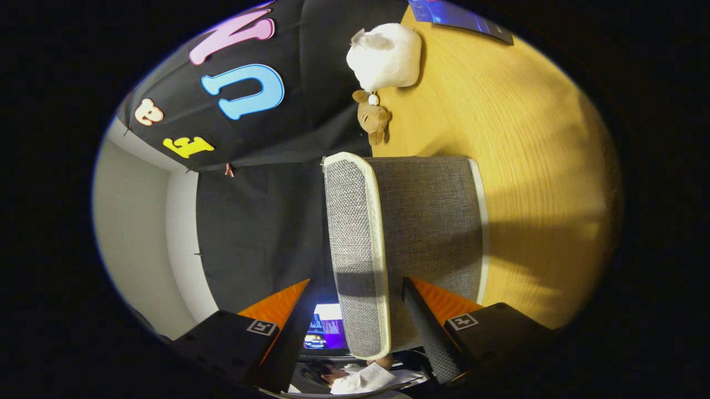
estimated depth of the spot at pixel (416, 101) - 296 millimetres
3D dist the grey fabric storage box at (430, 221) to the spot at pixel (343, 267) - 98 millimetres
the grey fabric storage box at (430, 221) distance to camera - 171 millimetres
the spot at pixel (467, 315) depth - 65 millimetres
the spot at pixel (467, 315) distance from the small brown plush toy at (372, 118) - 520 millimetres
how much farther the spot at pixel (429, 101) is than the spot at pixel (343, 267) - 100 millimetres
